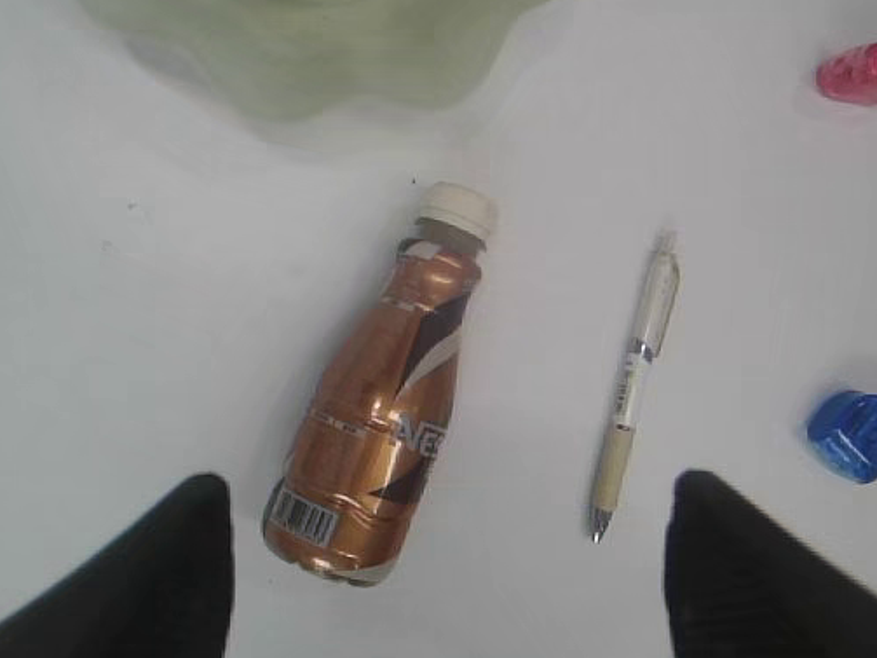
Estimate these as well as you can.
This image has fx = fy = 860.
[request] I'd like the distance from the camera to the coffee bottle.
Options: 33.3 centimeters | 19.3 centimeters
[reply] 33.3 centimeters
[request] Give me the in-plane correction for aiming the gripper at the plate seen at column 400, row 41.
Options: left 2.0 centimeters, up 4.6 centimeters | right 2.0 centimeters, up 4.6 centimeters | right 2.0 centimeters, down 4.6 centimeters | left 2.0 centimeters, down 4.6 centimeters
[reply] left 2.0 centimeters, up 4.6 centimeters
[request] Robot self-check: advance 50 centimeters in gripper direction; still short of the plate?
Options: No | Yes
[reply] No
[request] How far left or right should I steer the arm to line up with the coffee bottle?
Options: right 2.5 centimeters | left 2.5 centimeters
[reply] left 2.5 centimeters
